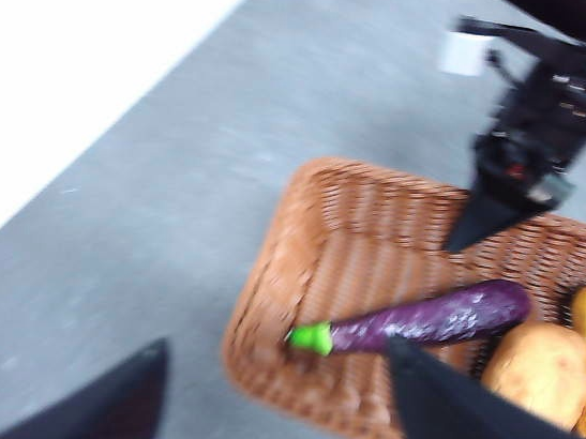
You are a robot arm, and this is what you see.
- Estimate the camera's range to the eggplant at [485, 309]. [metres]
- approximately 0.391 m
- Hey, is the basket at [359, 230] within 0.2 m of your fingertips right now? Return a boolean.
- false
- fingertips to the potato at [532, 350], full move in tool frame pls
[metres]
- right: 0.182 m, down: 0.117 m, forward: 0.188 m
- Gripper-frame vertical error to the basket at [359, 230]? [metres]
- down: 0.079 m
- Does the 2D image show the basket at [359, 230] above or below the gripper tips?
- above
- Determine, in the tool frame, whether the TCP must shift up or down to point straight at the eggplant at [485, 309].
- down
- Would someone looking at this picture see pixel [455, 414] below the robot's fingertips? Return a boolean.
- true
